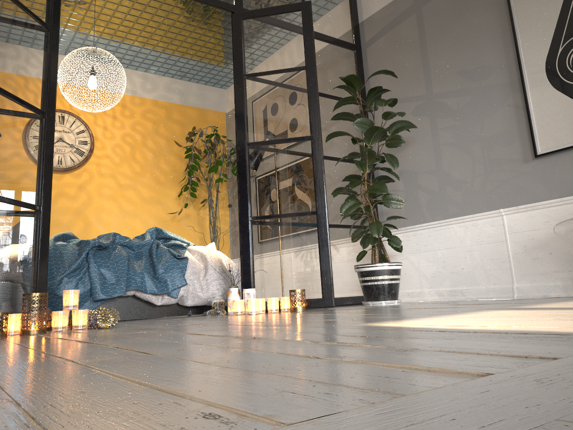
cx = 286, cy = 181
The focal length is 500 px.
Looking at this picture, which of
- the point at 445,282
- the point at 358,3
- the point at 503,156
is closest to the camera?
the point at 503,156

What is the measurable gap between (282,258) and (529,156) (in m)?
1.79

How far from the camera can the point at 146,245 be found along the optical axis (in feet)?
12.2

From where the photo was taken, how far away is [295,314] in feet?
9.06

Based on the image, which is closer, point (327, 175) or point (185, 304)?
point (185, 304)

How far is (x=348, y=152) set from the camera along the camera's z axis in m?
4.35

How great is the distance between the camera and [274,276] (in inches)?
136

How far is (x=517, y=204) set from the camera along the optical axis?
333 centimetres

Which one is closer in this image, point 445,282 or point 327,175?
point 445,282

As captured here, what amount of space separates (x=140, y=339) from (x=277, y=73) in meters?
2.59

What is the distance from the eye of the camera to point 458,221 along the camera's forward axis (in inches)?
145

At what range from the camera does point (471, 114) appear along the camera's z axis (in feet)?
12.1

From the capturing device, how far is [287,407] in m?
0.49

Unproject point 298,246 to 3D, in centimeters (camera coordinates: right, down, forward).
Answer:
(8, 45, 346)

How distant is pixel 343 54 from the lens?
15.0 feet

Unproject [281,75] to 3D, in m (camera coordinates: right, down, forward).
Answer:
(-0.04, -0.80, 3.75)

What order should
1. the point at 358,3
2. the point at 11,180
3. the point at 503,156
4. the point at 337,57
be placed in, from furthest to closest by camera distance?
the point at 358,3 → the point at 337,57 → the point at 503,156 → the point at 11,180

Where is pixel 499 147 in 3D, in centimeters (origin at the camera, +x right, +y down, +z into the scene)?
(149, -24, 347)

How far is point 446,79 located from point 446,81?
0.01 m

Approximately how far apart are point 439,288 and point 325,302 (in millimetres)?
1008

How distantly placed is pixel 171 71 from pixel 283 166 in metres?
3.34

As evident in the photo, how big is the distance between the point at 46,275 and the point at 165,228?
327 cm
